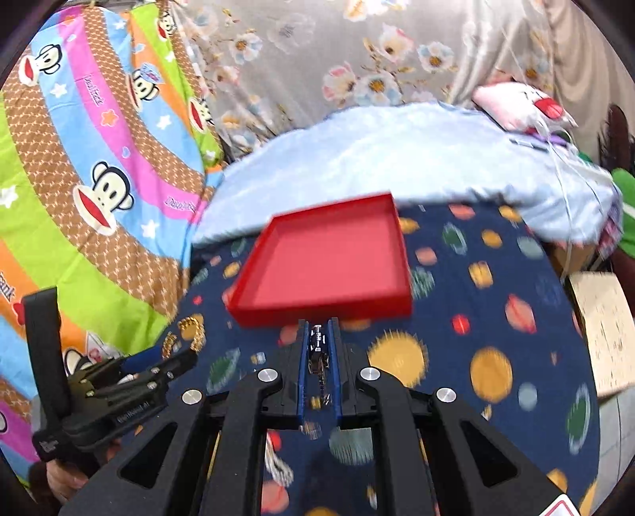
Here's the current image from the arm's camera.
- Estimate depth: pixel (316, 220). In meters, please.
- 0.47 meters
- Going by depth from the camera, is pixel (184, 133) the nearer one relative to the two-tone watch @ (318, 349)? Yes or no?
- no
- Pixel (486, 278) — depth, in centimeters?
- 27 centimeters
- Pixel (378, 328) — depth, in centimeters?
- 28 centimeters
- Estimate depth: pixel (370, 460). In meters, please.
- 0.17 meters
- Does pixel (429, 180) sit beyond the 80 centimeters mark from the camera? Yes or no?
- no
